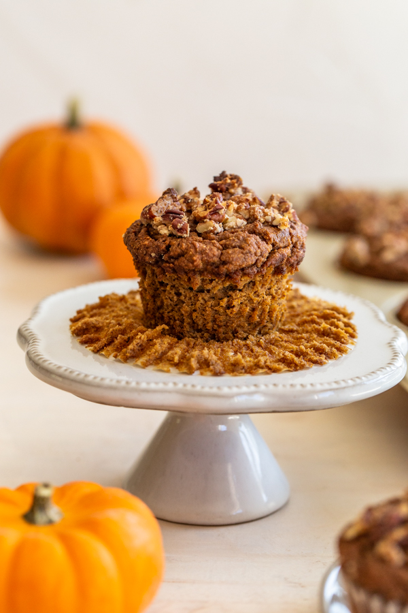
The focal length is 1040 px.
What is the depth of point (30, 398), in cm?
52.7
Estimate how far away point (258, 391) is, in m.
0.364
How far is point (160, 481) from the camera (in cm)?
42.5
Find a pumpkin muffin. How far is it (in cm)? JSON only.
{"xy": [216, 260], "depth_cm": 39.2}
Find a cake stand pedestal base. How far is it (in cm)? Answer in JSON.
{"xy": [209, 471], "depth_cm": 42.3}
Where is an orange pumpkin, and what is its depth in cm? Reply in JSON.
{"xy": [114, 236], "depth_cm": 69.3}
